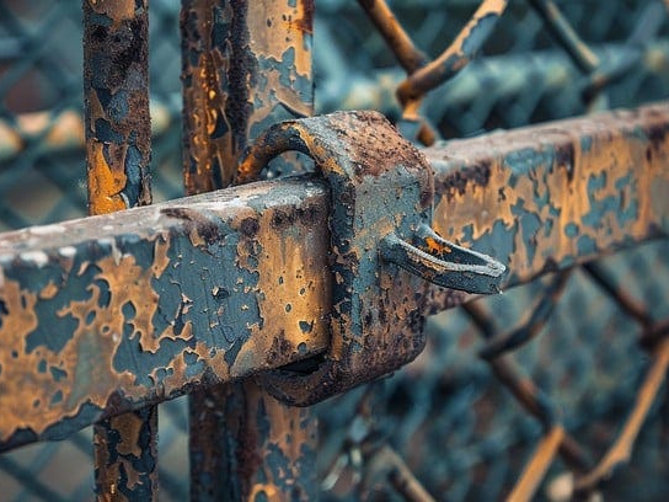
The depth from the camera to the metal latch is eighteen inches.
